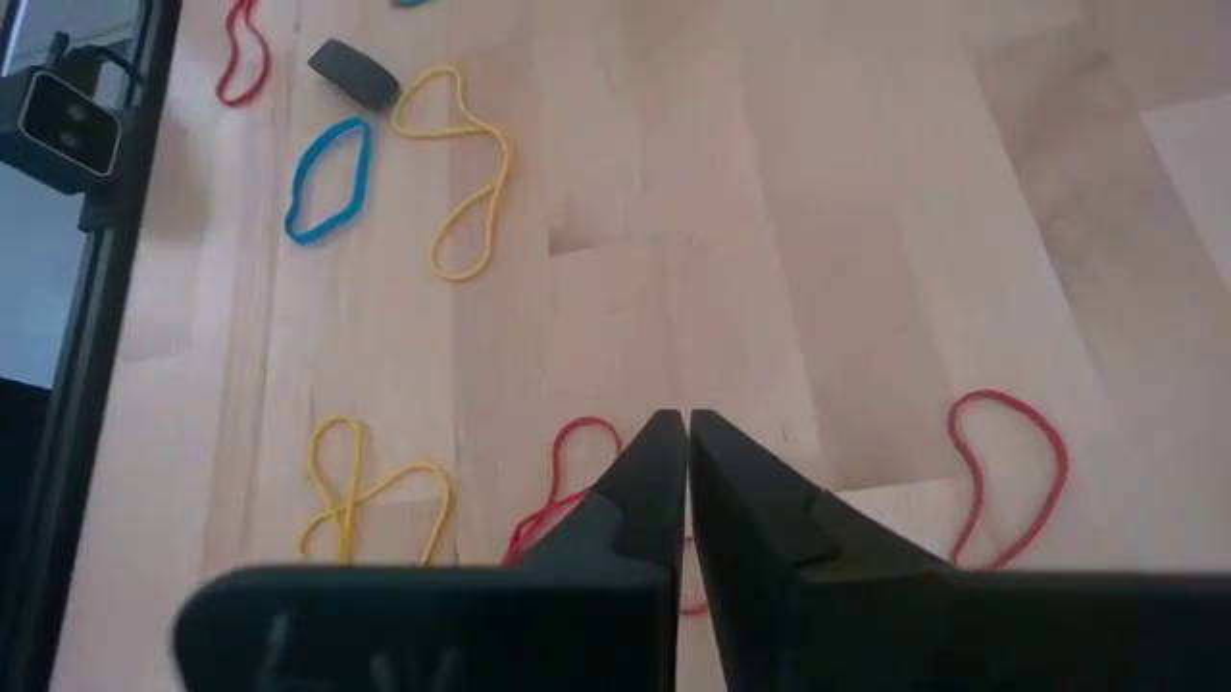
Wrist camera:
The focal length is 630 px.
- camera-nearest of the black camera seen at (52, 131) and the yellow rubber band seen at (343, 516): the yellow rubber band
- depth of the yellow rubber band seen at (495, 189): 28.9 cm
